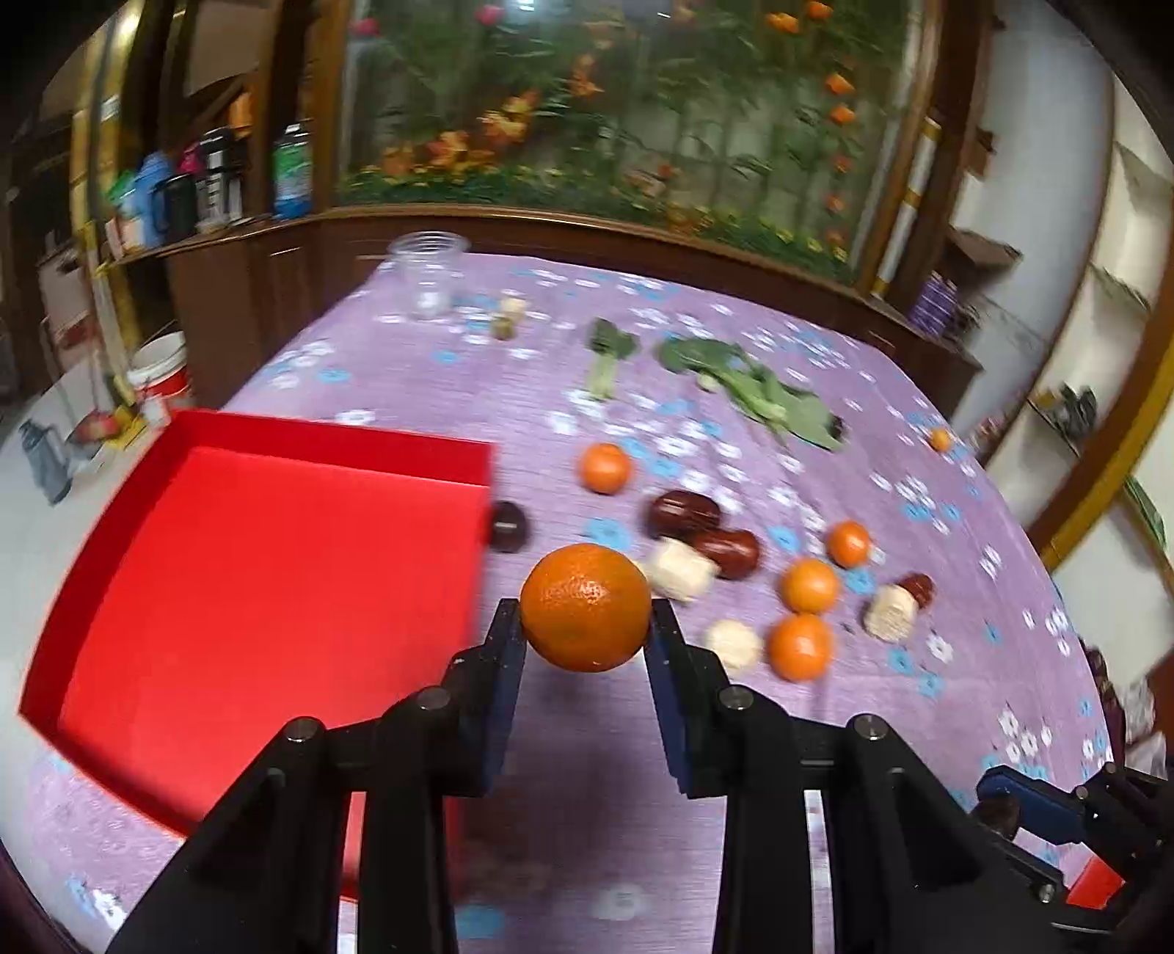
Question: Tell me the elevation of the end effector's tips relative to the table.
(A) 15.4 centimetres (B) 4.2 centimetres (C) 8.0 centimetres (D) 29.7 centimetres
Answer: (C) 8.0 centimetres

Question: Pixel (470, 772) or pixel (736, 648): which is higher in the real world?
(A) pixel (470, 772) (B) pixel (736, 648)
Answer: (A) pixel (470, 772)

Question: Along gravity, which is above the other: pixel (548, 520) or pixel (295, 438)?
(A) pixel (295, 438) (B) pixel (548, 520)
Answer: (A) pixel (295, 438)

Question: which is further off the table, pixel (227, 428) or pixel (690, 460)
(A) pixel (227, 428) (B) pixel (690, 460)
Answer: (A) pixel (227, 428)

